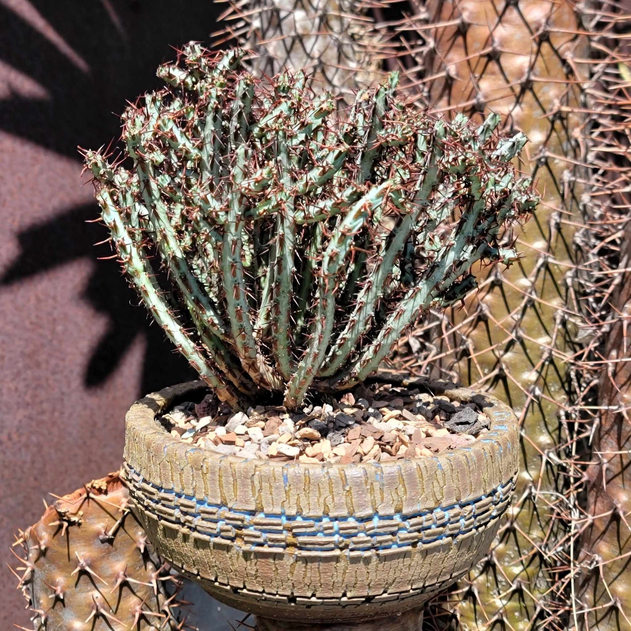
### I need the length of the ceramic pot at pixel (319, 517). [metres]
0.186 metres

